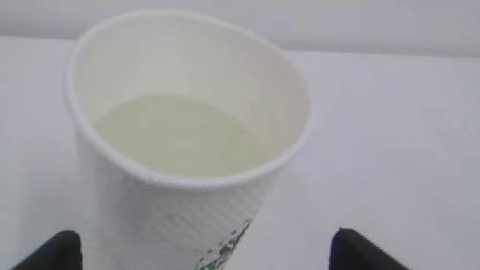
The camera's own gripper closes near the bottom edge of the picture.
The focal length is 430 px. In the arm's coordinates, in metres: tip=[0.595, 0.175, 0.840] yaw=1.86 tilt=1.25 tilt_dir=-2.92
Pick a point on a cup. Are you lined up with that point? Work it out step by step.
Cup: pixel (181, 190)
Where the gripper would land if lowered straight down: (205, 262)
Error right in the image ~ -0.013 m
Error up in the image ~ 0.000 m
Image right, in the arm's axes = (cos(yaw), sin(yaw)) = (cos(1.86), sin(1.86)) = (-0.285, 0.958)
Image up, in the arm's axes = (-sin(yaw), cos(yaw)) = (-0.958, -0.285)
Move = error right * image right + error up * image up = -0.013 * (-0.285, 0.958) + 0.000 * (-0.958, -0.285) = (0.004, -0.012) m
Target = tip + move = (0.595, 0.175) + (0.004, -0.012) = (0.599, 0.163) m
Length of the move = sqrt(0.004**2 + (-0.012)**2) = 0.013 m
Lined up (within 0.02 m)? 0.013 < 0.02, so yes
